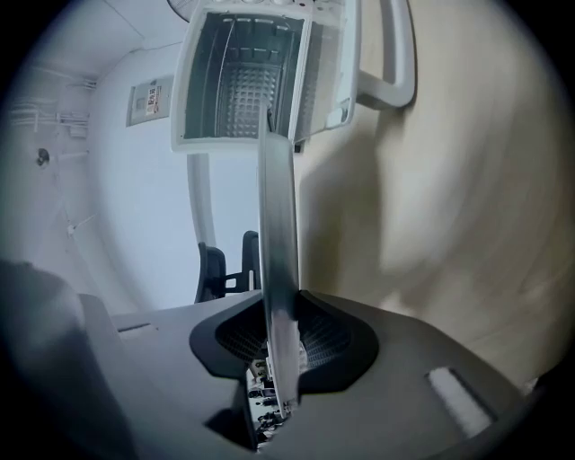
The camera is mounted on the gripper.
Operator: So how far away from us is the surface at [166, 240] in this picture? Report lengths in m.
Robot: 1.19 m
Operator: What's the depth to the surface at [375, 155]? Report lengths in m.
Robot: 0.10 m
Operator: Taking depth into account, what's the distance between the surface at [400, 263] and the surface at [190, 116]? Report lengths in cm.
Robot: 38 cm
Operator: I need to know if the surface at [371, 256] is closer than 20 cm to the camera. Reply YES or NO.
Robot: YES
